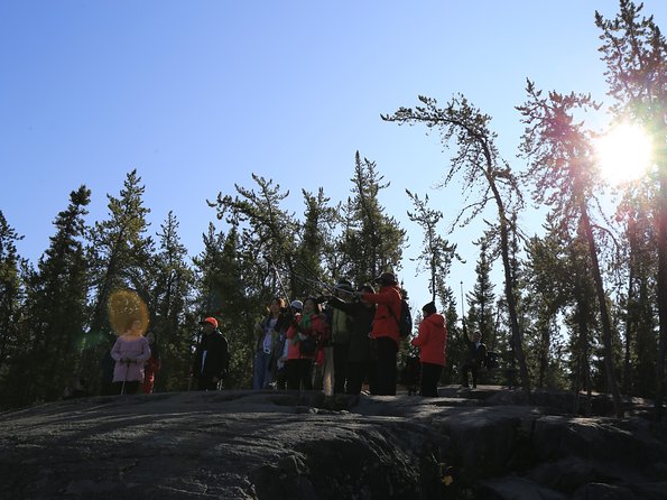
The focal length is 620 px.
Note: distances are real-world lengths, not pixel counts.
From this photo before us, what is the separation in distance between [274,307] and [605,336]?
12.8 m

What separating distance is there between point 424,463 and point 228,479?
2462 mm

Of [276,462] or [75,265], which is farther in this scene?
[75,265]

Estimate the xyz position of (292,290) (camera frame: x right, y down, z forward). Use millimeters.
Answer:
(-2120, 2097, 31892)

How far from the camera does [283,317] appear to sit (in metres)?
11.7

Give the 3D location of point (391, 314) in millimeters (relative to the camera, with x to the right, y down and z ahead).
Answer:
(923, 1020, 9808)

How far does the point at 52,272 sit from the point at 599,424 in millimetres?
36031

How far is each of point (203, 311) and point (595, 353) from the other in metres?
27.5

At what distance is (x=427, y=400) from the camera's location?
8758 millimetres

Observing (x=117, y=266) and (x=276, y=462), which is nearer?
(x=276, y=462)

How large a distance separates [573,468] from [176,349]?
3767 centimetres

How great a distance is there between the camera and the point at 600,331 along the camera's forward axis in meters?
34.9

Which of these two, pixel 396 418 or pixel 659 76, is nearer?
pixel 396 418

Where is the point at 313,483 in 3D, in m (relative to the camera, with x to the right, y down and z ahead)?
(-0.15, 1.72, 4.57)

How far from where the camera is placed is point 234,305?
1299 inches

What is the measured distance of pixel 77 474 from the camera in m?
4.11

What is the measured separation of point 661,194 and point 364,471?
16109mm

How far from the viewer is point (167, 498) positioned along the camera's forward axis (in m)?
3.77

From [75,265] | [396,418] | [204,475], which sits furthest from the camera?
[75,265]

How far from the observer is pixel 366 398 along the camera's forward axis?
8.65m

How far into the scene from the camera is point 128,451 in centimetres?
450

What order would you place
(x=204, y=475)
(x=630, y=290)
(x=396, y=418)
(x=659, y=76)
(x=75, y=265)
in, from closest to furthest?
(x=204, y=475)
(x=396, y=418)
(x=659, y=76)
(x=630, y=290)
(x=75, y=265)

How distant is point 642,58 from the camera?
59.6 ft
